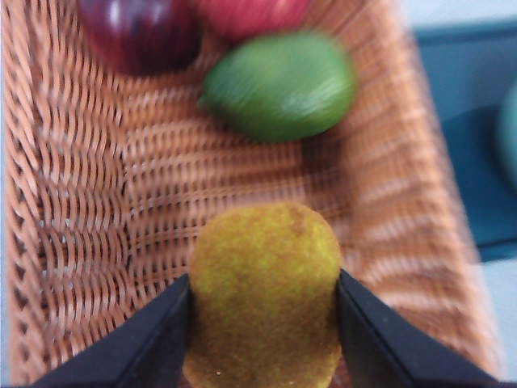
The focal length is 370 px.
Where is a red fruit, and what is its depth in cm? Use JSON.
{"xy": [246, 14], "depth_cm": 19.0}
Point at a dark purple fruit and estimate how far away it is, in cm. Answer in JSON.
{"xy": [138, 33], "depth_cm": 18.7}
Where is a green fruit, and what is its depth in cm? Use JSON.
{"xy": [279, 85], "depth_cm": 18.7}
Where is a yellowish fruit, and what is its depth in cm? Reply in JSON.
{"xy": [262, 295], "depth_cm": 10.1}
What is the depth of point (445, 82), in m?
0.253
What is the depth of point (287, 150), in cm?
23.0
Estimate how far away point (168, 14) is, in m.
0.189
